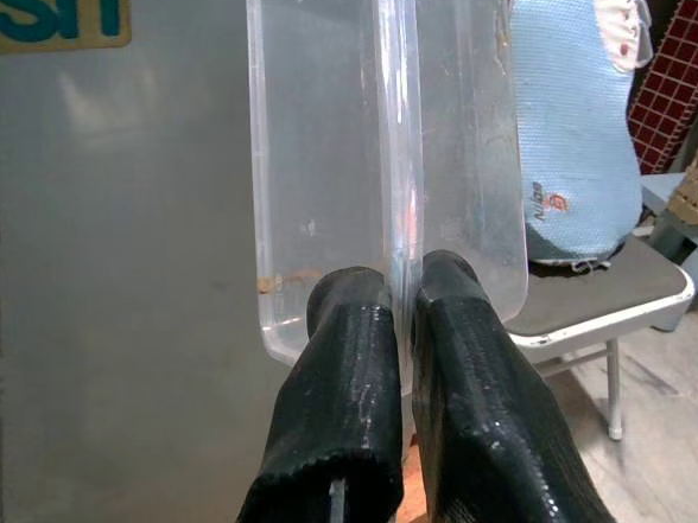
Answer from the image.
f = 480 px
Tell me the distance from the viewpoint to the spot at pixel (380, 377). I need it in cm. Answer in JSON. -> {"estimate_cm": 6.3}
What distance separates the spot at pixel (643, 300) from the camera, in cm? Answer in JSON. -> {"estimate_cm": 67.2}
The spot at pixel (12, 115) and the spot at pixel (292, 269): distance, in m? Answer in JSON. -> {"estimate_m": 0.141}
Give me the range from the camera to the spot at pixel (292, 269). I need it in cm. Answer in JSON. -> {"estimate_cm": 14.9}
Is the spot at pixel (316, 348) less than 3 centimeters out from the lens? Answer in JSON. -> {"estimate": false}
